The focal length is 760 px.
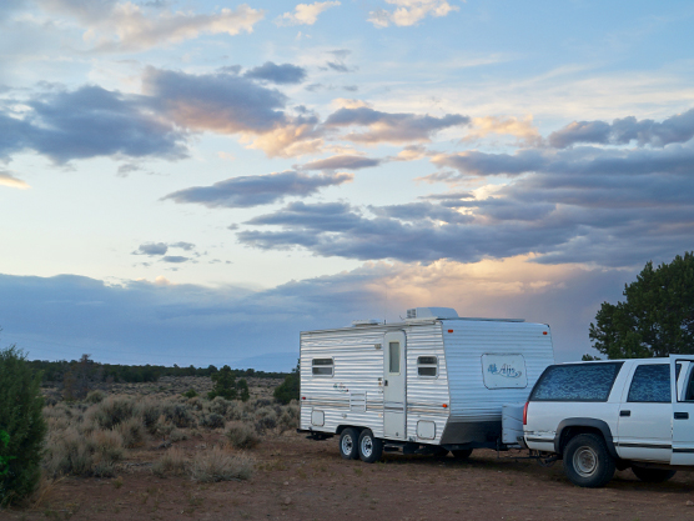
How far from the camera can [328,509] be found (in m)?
10.3

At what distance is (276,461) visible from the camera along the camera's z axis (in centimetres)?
1591

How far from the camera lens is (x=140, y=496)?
36.0 feet

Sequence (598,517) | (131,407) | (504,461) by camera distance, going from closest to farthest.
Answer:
(598,517) < (504,461) < (131,407)

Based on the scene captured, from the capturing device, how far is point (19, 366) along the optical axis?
983 cm

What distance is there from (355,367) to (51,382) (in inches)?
1596

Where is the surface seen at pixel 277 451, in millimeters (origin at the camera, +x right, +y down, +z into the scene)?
(-1654, 4602, 18467)

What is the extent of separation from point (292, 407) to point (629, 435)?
18244mm

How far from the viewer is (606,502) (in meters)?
10.3

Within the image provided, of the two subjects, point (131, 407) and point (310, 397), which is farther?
point (131, 407)

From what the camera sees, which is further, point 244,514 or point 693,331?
point 693,331

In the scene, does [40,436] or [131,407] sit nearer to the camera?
[40,436]

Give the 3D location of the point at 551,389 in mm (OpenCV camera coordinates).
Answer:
(3401, 2143, 12565)

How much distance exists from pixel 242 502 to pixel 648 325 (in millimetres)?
20573

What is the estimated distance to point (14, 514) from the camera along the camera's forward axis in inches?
358

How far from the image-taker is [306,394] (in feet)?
58.9

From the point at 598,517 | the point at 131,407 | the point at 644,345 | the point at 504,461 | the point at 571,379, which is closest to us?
the point at 598,517

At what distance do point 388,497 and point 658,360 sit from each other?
445 centimetres

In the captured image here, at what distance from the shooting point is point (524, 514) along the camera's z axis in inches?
378

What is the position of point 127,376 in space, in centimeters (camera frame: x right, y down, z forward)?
(-1633, 870, 5794)

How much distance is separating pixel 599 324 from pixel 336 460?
16110 millimetres

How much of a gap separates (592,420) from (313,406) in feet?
24.9

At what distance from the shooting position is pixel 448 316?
48.8 feet
